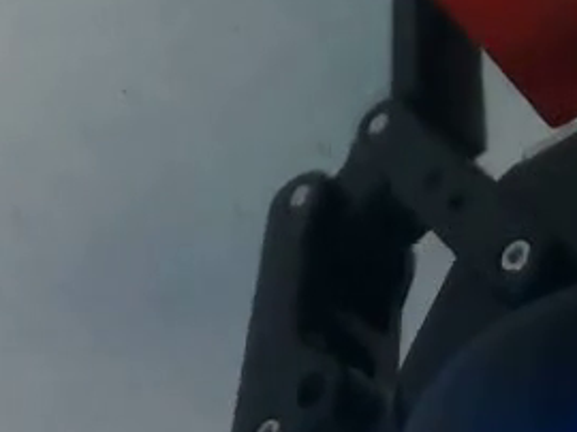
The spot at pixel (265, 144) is 0.0 inches above the work surface.
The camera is 11.5 inches above the work surface.
